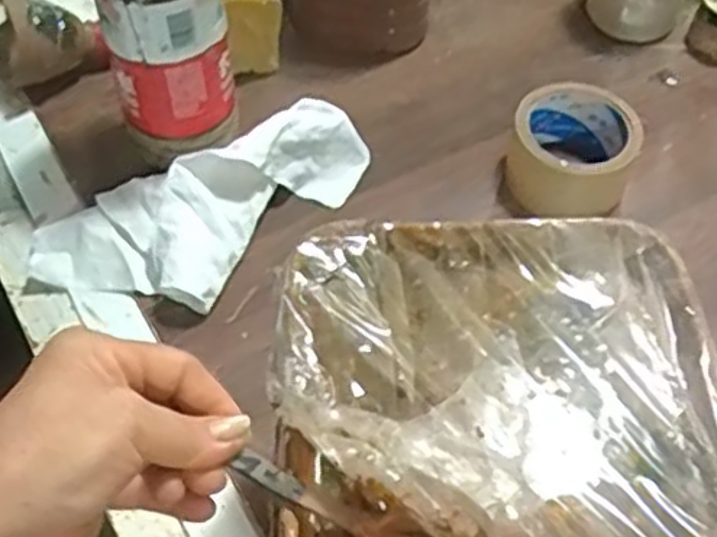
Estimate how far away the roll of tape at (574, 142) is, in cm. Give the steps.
Edges: (506, 150), (641, 150)
Real size ≈ 10.4 cm
Apparent size = 641 - 506 = 135 px
Focal length ≈ 890 px
Distance = focal length × real size / apparent size = 890 × 10.4 / 135 = 68.6 cm
